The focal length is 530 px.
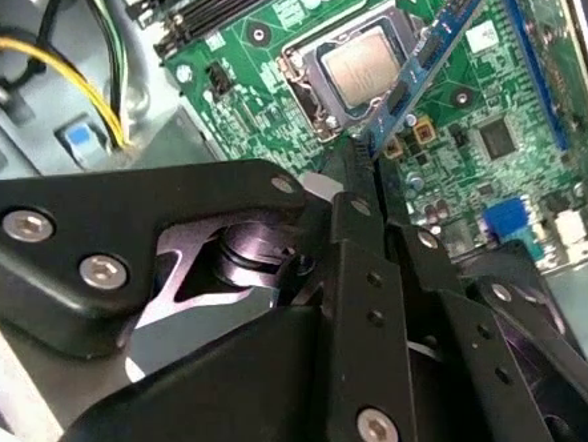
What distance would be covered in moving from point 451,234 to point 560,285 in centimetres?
6.4

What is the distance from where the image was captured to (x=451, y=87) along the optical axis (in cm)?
25.9

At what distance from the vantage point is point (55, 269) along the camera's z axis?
2.83 inches

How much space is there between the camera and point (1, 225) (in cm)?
7.4

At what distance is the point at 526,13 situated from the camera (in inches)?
8.59

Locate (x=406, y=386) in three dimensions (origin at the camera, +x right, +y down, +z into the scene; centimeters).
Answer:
(1.6, 2.3, 7.4)

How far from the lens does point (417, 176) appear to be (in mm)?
279

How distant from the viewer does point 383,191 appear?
0.15 m

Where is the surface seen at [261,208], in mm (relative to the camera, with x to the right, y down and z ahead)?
(-7, -3, 108)

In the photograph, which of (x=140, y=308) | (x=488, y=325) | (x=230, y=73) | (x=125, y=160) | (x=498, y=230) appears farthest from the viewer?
(x=498, y=230)

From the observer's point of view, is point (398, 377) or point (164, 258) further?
point (164, 258)

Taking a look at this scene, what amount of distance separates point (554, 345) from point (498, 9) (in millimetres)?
184

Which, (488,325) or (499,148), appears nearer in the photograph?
(488,325)

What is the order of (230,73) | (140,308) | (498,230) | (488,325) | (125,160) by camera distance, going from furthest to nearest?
(498,230)
(230,73)
(125,160)
(488,325)
(140,308)

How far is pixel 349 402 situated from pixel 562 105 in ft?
0.69

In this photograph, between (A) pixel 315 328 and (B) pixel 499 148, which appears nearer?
(A) pixel 315 328

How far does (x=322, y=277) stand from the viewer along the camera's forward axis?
0.10 meters

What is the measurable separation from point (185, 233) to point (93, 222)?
1.8 cm

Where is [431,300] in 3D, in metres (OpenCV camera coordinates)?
(0.027, 0.016, 0.104)

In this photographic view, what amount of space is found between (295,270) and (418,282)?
0.087 ft

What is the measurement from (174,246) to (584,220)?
0.24 metres

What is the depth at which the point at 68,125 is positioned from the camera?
11.77 inches

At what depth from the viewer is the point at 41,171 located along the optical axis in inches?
12.42
